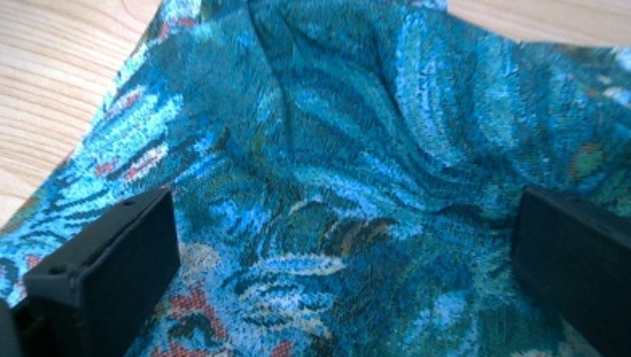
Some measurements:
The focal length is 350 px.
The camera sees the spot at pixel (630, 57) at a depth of 4 inches.
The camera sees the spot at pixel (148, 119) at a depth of 4 inches.
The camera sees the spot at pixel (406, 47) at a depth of 4 inches.
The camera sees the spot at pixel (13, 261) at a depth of 4 inches.
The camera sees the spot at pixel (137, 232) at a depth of 3 inches.
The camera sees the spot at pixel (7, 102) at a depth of 6 inches.
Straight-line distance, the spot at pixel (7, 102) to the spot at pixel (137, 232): 5 inches.
